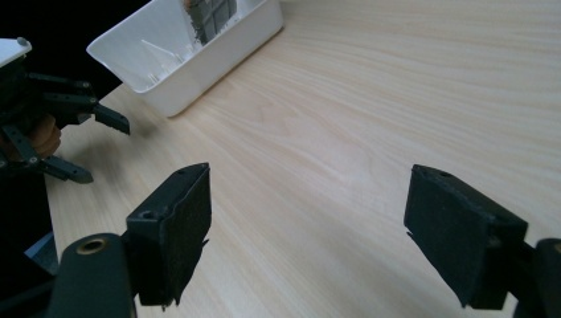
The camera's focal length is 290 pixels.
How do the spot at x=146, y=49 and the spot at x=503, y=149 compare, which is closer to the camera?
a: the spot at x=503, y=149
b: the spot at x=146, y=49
a
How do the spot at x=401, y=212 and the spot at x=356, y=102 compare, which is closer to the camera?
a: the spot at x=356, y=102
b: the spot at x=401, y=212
b
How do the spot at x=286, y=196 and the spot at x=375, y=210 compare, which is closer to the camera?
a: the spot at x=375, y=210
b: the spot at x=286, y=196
a
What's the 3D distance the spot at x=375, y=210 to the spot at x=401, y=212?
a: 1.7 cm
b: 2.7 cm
a
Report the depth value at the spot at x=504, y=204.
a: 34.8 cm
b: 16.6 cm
b
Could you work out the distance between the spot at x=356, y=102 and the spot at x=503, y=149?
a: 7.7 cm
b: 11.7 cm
b
